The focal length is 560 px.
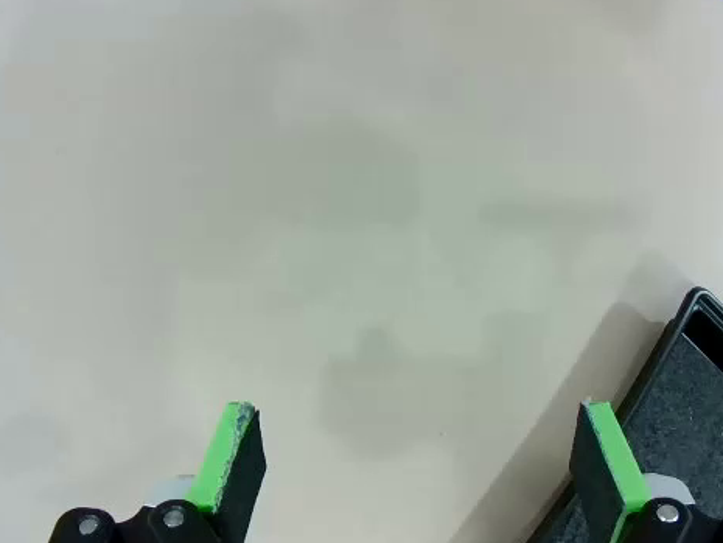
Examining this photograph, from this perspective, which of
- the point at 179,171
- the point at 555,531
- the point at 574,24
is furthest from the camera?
the point at 574,24

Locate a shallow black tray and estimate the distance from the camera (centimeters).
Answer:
[691, 448], 24.7 centimeters

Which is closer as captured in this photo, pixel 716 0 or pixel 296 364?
pixel 296 364

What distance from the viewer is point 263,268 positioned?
0.26 m

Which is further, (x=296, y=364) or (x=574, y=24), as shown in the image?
(x=574, y=24)

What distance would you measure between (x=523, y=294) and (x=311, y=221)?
0.353 feet

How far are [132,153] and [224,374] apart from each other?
0.12 metres

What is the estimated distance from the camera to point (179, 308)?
0.818 ft

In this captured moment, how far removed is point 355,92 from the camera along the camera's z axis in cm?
26.8

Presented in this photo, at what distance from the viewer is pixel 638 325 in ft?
0.88

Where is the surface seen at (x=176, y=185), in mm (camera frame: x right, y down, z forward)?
(-88, -40, 255)

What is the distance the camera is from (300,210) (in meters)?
0.26

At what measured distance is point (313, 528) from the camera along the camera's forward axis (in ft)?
0.80

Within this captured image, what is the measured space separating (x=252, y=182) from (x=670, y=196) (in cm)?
22.6

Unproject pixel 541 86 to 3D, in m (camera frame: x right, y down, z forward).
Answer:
(0.096, -0.099, 0.279)

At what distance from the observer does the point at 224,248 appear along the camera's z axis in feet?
0.83

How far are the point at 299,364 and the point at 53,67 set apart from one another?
203 millimetres

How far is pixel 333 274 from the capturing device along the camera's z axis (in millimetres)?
258
